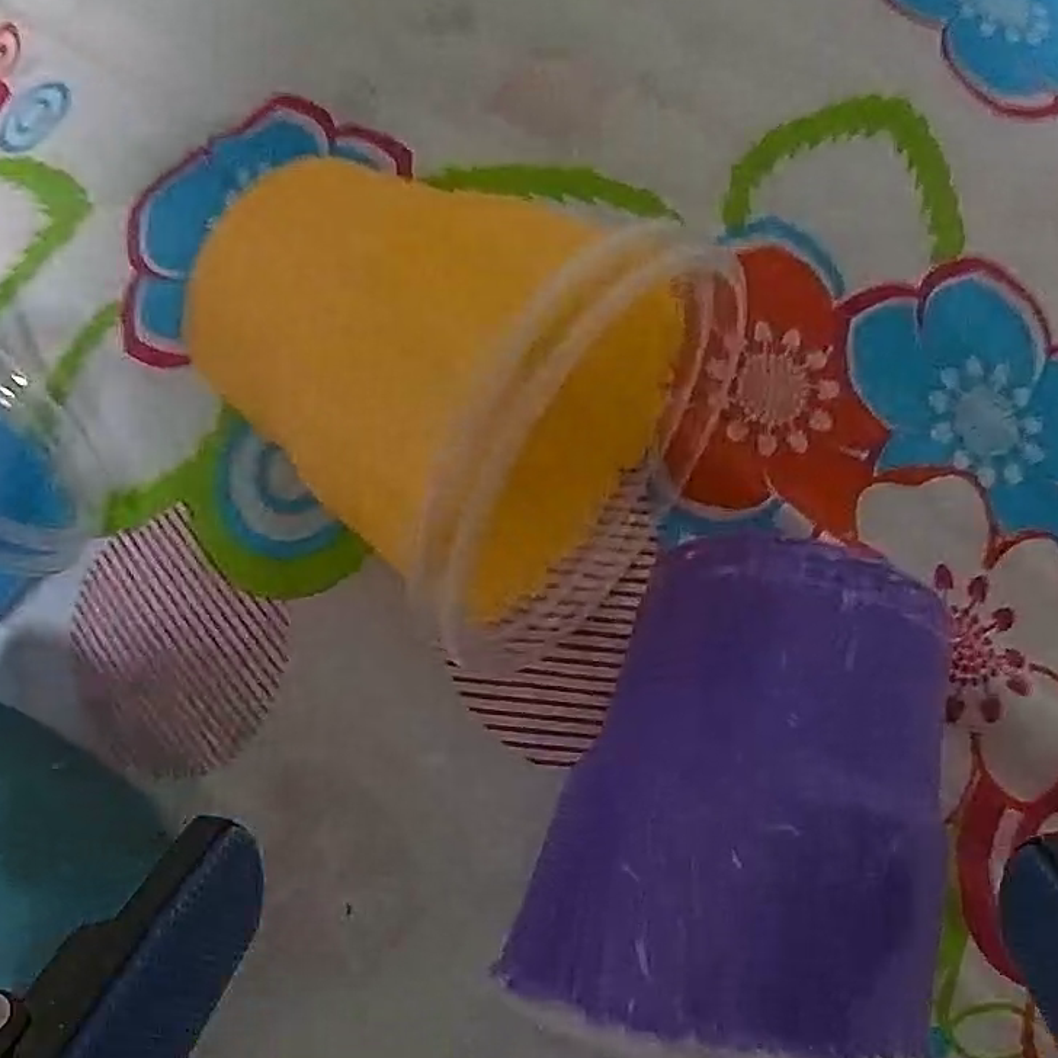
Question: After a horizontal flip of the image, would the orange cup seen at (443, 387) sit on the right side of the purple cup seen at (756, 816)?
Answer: yes

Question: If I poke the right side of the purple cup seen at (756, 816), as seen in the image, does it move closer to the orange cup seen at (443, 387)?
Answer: yes

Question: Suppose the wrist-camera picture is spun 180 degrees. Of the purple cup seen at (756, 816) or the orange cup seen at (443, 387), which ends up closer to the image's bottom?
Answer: the orange cup

